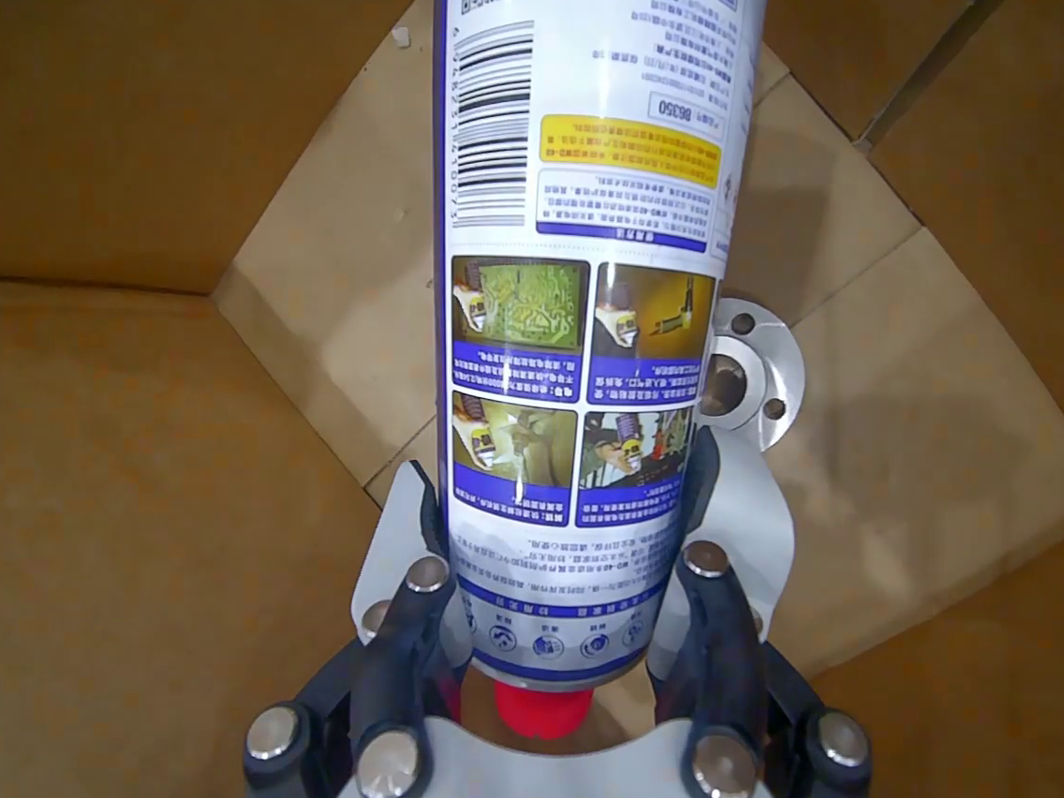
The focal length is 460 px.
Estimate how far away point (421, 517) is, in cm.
10.1
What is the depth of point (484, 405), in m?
0.083
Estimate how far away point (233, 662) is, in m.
0.121
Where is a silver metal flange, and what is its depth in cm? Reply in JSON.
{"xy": [751, 374], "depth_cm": 15.6}
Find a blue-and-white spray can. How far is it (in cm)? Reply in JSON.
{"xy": [589, 273], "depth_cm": 7.3}
